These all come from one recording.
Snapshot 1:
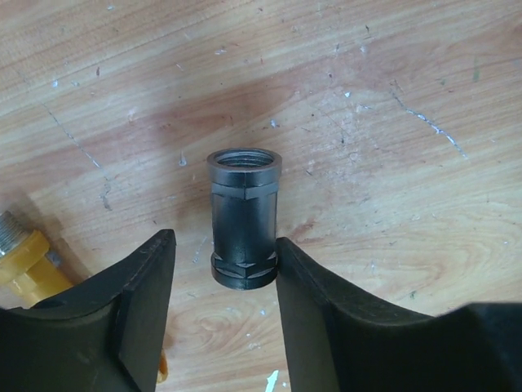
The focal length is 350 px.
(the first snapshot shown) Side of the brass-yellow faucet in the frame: left.
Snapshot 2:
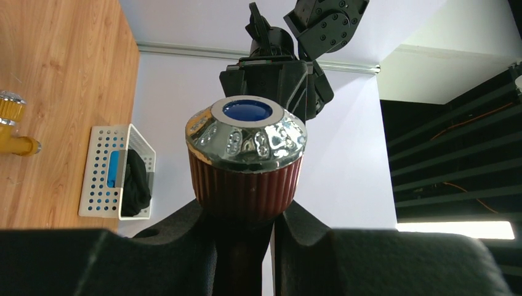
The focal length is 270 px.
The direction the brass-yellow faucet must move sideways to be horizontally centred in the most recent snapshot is right.
